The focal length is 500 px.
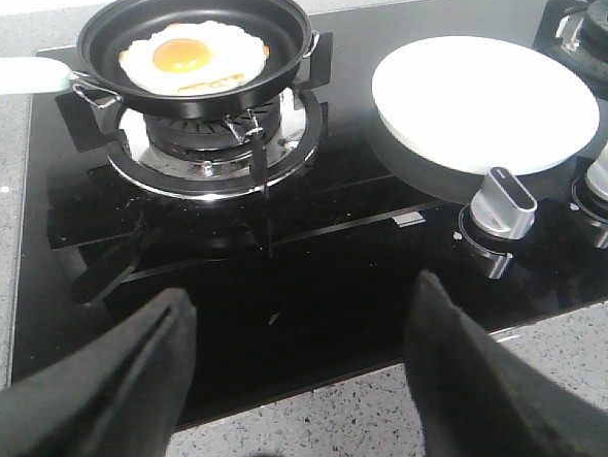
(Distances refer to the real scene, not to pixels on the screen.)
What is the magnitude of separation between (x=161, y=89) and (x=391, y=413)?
25.1 centimetres

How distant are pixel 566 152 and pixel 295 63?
21.2 centimetres

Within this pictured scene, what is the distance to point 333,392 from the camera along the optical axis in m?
0.28

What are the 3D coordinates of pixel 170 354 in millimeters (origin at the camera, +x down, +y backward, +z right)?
(24, -99, -26)

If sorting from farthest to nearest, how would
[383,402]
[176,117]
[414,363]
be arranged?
[176,117]
[383,402]
[414,363]

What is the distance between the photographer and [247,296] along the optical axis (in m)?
0.32

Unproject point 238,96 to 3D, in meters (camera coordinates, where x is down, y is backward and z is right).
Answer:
(-0.084, -0.320, -0.042)

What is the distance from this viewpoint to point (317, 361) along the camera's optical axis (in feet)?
0.95

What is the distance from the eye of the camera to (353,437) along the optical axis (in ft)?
0.87

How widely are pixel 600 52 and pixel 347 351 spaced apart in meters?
0.40

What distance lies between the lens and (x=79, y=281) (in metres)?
0.33

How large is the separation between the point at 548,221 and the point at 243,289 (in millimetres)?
218

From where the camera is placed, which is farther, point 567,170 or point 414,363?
point 567,170

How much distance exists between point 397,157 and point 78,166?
249 mm

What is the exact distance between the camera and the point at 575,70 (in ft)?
1.57

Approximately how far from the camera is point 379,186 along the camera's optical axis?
0.38m

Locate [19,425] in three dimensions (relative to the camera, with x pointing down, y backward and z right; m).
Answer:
(0.025, -0.065, -0.036)

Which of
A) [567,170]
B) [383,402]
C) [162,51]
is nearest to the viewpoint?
[383,402]

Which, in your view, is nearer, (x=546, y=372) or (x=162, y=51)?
(x=546, y=372)

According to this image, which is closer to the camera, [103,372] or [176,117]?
[103,372]

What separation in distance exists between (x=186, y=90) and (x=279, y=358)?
0.621 feet

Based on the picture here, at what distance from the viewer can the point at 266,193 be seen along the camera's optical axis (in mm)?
371

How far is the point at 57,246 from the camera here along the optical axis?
1.127ft
